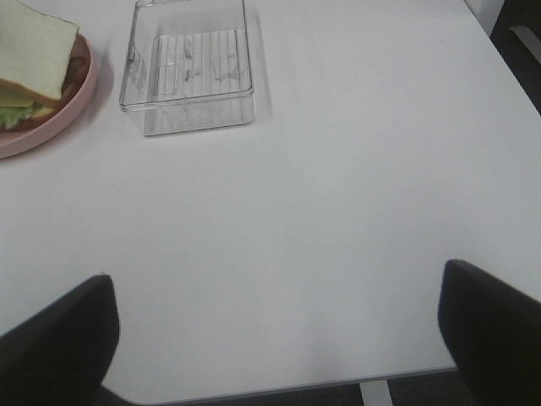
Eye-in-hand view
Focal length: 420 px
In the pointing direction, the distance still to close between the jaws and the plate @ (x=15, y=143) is 12.3 in.
